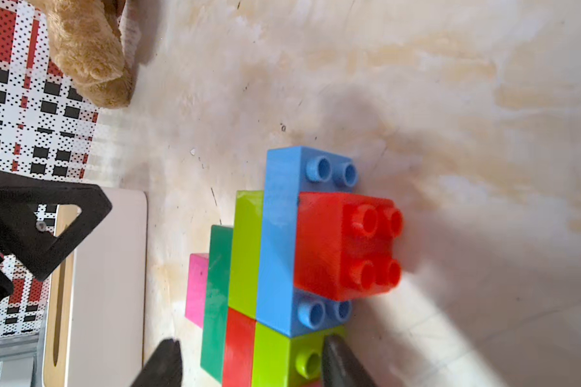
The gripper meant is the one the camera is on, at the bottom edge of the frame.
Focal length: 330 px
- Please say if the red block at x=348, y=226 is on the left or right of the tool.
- Right
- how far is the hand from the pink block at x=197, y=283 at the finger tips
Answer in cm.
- Approximately 7.7 cm
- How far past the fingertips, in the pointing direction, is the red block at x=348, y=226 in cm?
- Approximately 2.6 cm
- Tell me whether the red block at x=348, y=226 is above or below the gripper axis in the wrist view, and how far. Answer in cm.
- Up by 2.8 cm
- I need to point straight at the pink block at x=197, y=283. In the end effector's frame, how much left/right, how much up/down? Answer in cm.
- Left by 2.6 cm; down by 3.1 cm
